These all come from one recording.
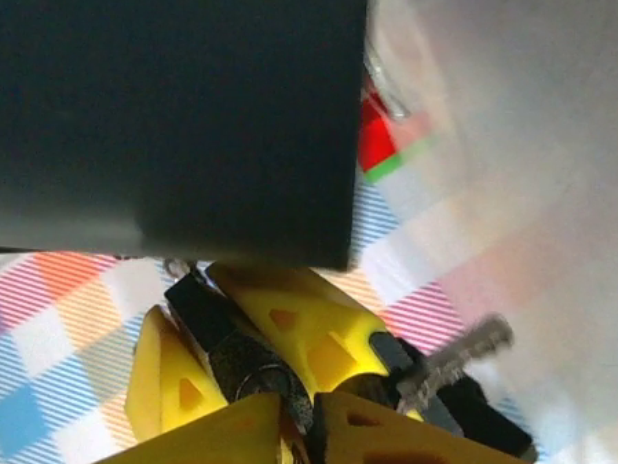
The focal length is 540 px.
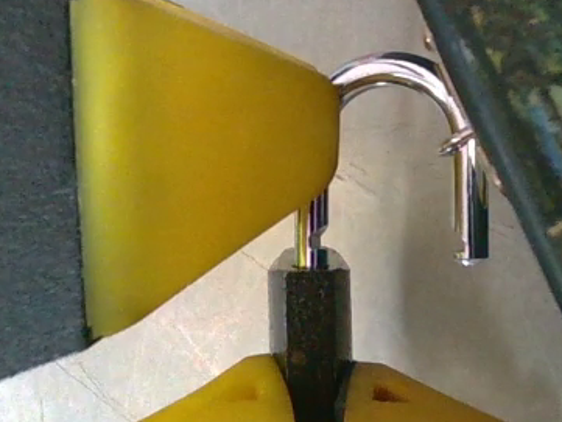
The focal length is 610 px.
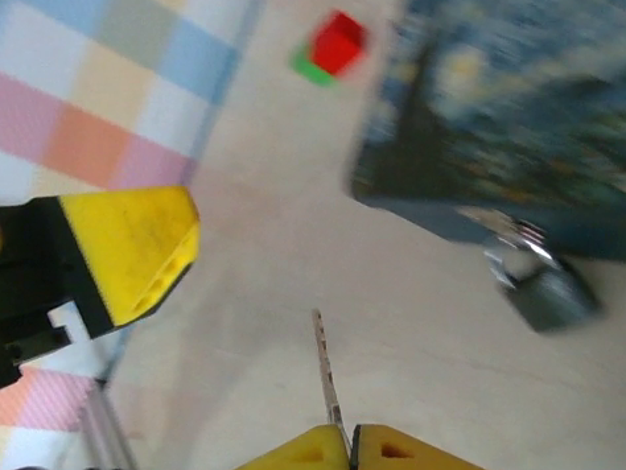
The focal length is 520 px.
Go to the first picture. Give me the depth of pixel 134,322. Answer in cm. 78.5 centimetres
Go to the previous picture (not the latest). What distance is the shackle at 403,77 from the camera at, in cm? 7.9 centimetres
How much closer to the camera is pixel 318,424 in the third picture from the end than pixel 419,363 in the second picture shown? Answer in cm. 4.8 centimetres
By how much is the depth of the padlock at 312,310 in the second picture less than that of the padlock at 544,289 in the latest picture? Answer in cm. 12.3 centimetres
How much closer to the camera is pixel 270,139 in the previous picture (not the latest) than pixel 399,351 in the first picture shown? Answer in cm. 5.2 centimetres
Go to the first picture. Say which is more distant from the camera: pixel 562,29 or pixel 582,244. pixel 582,244
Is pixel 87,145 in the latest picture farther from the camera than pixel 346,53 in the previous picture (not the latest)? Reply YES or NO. YES
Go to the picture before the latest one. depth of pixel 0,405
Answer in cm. 17.6 centimetres
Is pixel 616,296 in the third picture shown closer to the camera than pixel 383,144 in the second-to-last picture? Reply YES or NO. NO
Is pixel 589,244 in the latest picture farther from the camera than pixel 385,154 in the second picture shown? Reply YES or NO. YES
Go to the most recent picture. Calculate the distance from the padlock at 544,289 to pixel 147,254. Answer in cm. 16.0 centimetres
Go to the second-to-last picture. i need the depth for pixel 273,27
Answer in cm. 14.0 centimetres
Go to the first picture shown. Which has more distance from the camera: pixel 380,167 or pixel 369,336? pixel 380,167
